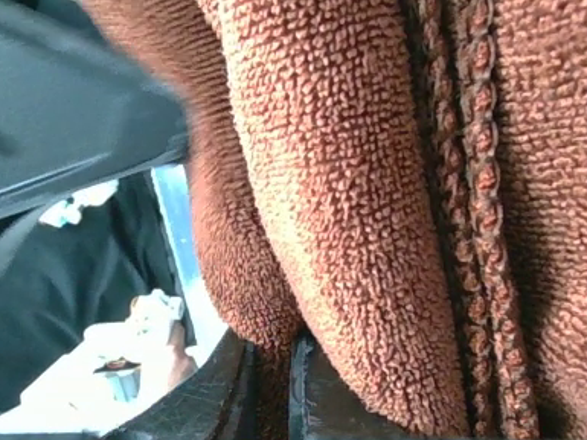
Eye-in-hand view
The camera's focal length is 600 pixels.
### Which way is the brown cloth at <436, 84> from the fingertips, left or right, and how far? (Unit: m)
0.025 m right

